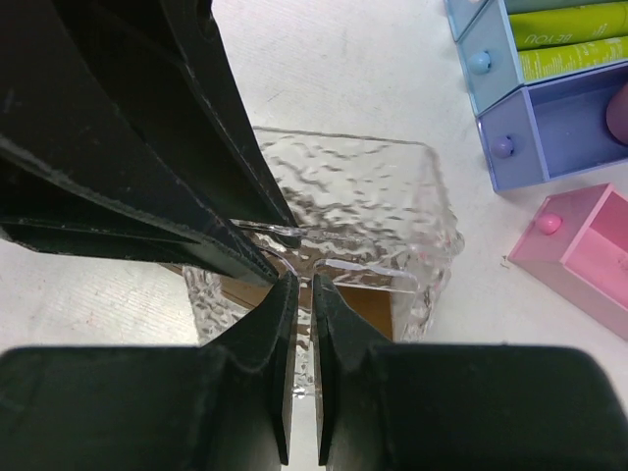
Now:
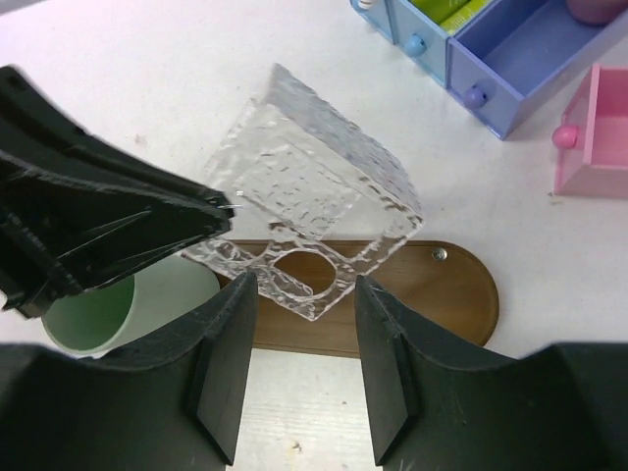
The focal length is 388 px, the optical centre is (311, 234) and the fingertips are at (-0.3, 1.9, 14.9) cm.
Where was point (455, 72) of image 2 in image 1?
[500, 111]
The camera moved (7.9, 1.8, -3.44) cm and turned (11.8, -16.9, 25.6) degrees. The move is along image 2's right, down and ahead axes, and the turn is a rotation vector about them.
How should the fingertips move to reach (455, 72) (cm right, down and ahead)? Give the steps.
Same point in image 1: (500, 111)
Lens distortion: small
Without the rotation = (500, 111) rotated by (-11.8, 16.9, -25.6) degrees = (576, 76)
Parallax in x = 576 - 455 = 121 px
Pixels from centre = 576 - 311 = 265 px
Depth = (focal length · move right - pixels from centre · move ahead) / parallax = (388 · 7.9 - 265 · (-3.44)) / 121 = (3065.2 - (-911.6)) / 121 = 3976.8 / 121 = 32.9 cm
Right of the camera ≈ 12.3 cm
Down from the camera ≈ -13.9 cm
From the fingertips = (right, down, depth) - fingertips = (12.3, -13.9, 32.9) - (-0.3, 1.9, 14.9) = (12.6, -15.8, 18.0) cm
Between the fingers? no
